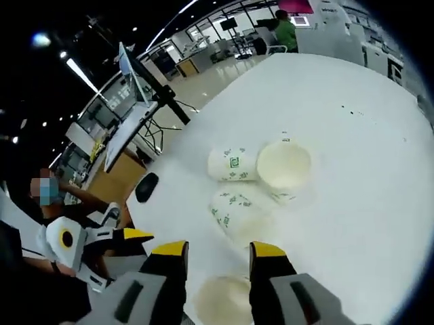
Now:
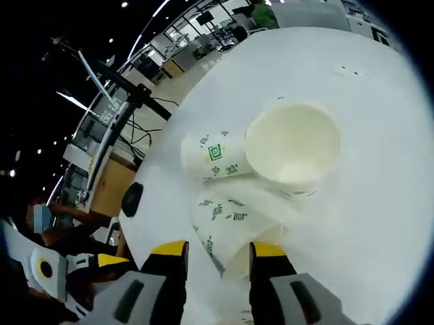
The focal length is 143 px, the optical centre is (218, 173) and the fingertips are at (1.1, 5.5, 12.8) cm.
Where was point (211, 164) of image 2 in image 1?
[230, 170]
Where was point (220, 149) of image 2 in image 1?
[238, 161]
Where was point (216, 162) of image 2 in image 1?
[234, 169]
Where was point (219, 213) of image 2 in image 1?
[234, 201]
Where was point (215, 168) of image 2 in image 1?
[232, 173]
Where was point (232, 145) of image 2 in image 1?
[247, 159]
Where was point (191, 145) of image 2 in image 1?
[216, 154]
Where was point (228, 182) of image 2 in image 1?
[238, 184]
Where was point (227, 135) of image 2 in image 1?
[244, 152]
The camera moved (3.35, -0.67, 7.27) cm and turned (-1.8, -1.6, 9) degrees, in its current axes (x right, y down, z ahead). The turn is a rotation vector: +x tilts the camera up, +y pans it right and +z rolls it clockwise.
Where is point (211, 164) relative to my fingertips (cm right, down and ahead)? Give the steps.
Match in image 1: (230, 170)
Lens distortion: small
Without the rotation = (230, 170) rotated by (1.8, 1.6, -9) degrees = (233, 163)
Parallax in x = 233 − 211 = 22 px
Pixels from centre = 233 − 218 = 15 px
Depth = (focal length × move right − pixels from centre × move ahead) / parallax = (143 × 3.35 − 15 × 7.27) / 22 = (479.05 − 109.05) / 22 = 370 / 22 = 16.8 cm
Right of the camera = (x − centre x) × depth / focal length = (211 − 218) × 16.8 / 143 = -0.8 cm
Down from the camera = (y − centre y) × depth / focal length = (164 − 173) × 16.8 / 143 = -1.1 cm
From the fingertips = (right, down, depth) − fingertips = (-0.8, -1.1, 16.8) − (1.1, 5.5, 12.8) = (-1.9, -6.6, 4.0) cm
Is that point where the fingertips would close? no
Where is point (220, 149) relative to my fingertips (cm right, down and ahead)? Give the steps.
Match in image 1: (238, 161)
Lens distortion: small
Without the rotation = (238, 161) rotated by (1.8, 1.6, -9) degrees = (240, 153)
Parallax in x = 240 − 220 = 20 px
Pixels from centre = 240 − 218 = 22 px
Depth = (focal length × move right − pixels from centre × move ahead) / parallax = (143 × 3.35 − 22 × 7.27) / 20 = (479.05 − 159.94) / 20 = 319.11 / 20 = 16.0 cm
Right of the camera = (x − centre x) × depth / focal length = (220 − 218) × 16.0 / 143 = 0.2 cm
Down from the camera = (y − centre y) × depth / focal length = (149 − 173) × 16.0 / 143 = -2.7 cm
From the fingertips = (right, down, depth) − fingertips = (0.2, -2.7, 16.0) − (1.1, 5.5, 12.8) = (-0.9, -8.2, 3.2) cm
Is that point where the fingertips would close? no
